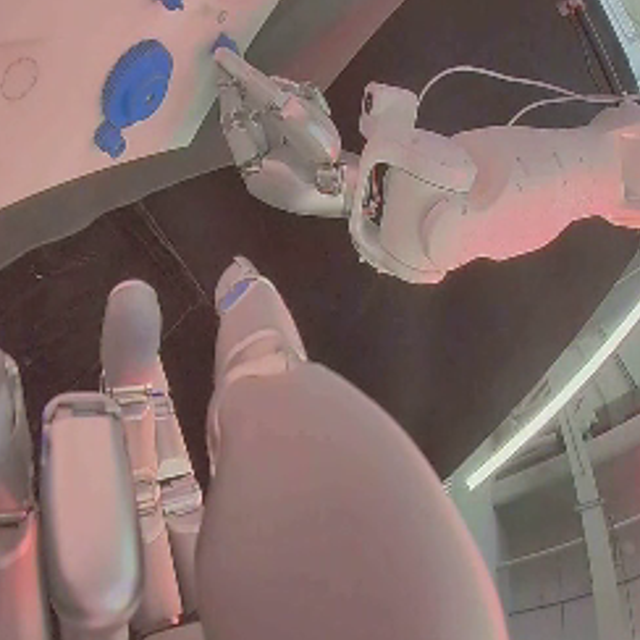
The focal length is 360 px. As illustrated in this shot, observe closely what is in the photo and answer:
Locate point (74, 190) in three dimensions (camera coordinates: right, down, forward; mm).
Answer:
(-217, -107, 270)

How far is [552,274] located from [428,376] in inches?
21.19

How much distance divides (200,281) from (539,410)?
7.371ft

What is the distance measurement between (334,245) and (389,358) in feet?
1.07

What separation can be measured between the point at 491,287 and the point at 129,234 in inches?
43.10

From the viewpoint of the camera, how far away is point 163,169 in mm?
401

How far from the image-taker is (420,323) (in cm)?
111.1

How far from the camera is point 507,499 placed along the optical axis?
2.52 meters

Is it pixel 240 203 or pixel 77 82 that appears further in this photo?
pixel 240 203

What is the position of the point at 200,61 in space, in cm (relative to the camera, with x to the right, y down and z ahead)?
(-10.0, -19.9, 29.5)

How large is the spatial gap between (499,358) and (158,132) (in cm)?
116.6

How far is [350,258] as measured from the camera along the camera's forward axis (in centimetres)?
104.4

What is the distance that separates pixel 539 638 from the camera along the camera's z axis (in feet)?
6.61

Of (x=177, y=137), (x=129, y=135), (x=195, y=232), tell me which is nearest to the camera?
(x=129, y=135)

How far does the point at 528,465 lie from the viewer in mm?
2530

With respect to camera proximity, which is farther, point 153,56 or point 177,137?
point 177,137

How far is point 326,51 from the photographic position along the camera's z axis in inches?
20.75

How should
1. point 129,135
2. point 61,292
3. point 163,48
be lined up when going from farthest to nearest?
point 61,292 > point 129,135 > point 163,48

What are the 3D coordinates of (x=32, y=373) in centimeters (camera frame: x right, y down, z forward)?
(-58.2, 6.5, 56.1)

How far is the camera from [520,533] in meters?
2.44

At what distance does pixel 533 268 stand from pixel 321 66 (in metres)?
0.91

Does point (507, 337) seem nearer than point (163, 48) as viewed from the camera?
No

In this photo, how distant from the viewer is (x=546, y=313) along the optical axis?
1151mm
